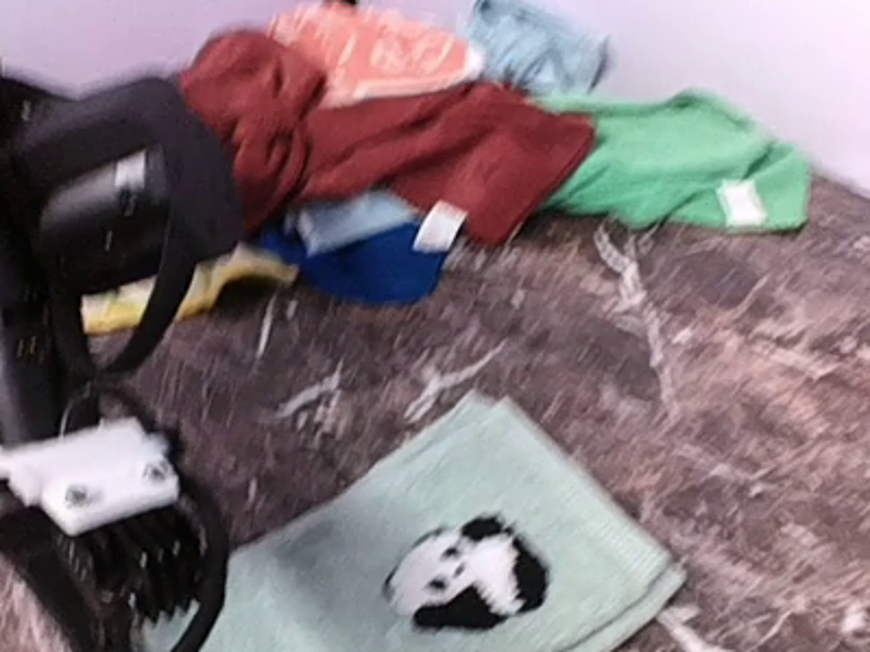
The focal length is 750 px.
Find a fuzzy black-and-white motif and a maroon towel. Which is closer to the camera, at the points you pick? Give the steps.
Fuzzy black-and-white motif: pixel (474, 576), depth ≈ 29.0 cm
Maroon towel: pixel (469, 147), depth ≈ 47.1 cm
Depths: 29.0 < 47.1
Closer: fuzzy black-and-white motif
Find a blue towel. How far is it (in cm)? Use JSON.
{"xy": [537, 53], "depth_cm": 63.3}
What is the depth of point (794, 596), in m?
0.276
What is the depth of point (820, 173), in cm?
51.7
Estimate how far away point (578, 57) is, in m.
0.626
